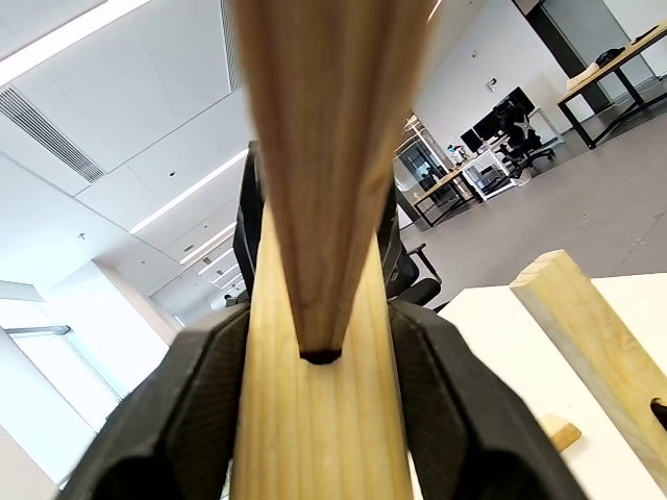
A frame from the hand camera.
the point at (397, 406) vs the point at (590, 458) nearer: the point at (397, 406)
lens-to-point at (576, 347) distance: 17.1 centimetres
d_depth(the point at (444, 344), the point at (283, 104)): 3.4 centimetres
